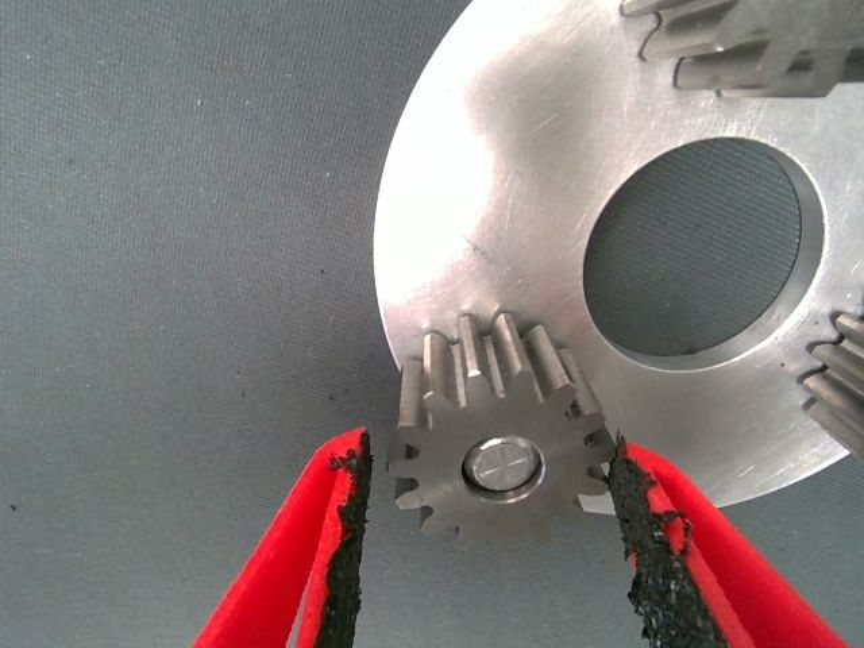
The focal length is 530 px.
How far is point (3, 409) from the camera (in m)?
0.131
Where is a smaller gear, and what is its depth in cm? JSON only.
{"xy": [496, 434], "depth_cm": 9.1}
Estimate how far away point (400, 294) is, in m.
0.115
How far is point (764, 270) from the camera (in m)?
0.118
